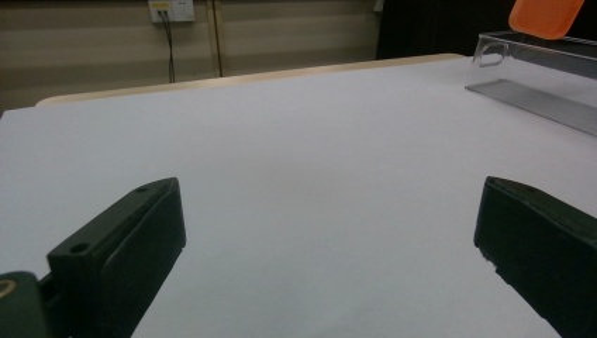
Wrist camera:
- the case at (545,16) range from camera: 369 mm
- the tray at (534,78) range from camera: 387 mm
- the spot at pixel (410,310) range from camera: 158 mm
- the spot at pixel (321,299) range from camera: 162 mm
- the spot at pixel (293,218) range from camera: 211 mm
